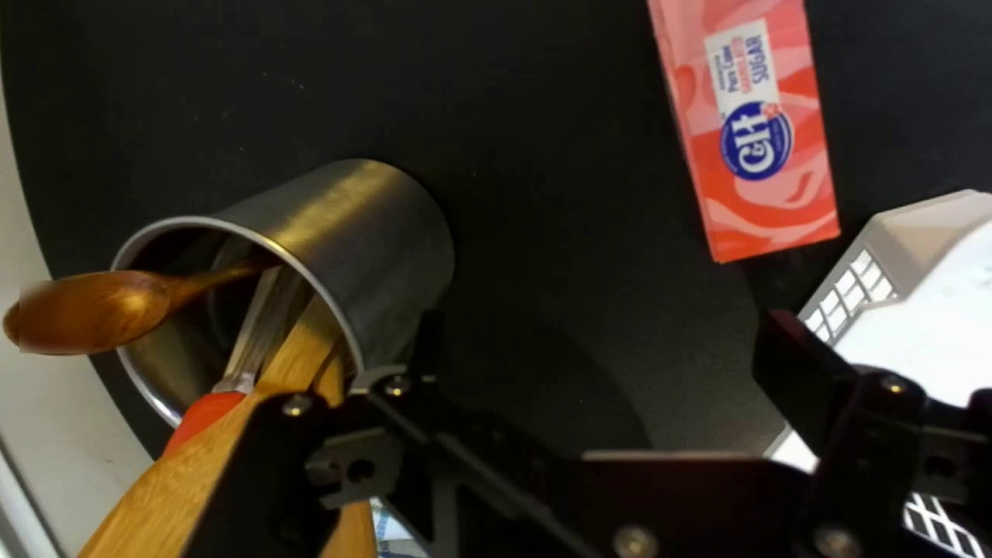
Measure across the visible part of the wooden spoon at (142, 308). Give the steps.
True span ≈ 3.0 cm
Endpoints: (138, 270), (145, 334)
Apparent span = √((145 − 138)² + (334 − 270)²) = 64 px
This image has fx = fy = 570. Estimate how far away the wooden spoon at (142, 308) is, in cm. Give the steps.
Distance = focal length × true span / apparent span = 570 × 3.0 / 64 = 26.7 cm
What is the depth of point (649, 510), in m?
0.08
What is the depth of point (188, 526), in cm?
20.3
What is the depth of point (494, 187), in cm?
37.9
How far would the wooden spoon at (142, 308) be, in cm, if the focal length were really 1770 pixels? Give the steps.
Distance = focal length × true span / apparent span = 1770 × 3.0 / 64 = 83.0 cm
